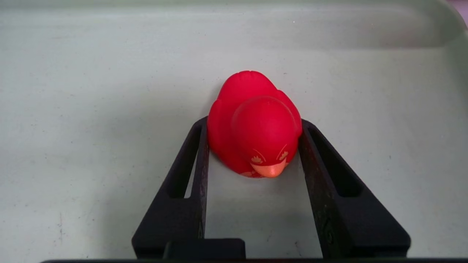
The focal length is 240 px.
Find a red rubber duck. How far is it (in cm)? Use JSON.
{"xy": [254, 117], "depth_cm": 10.1}
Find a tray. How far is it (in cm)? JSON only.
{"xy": [116, 66], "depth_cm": 13.3}
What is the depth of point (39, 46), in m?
0.138
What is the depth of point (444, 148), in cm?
11.4
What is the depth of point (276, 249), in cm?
10.1
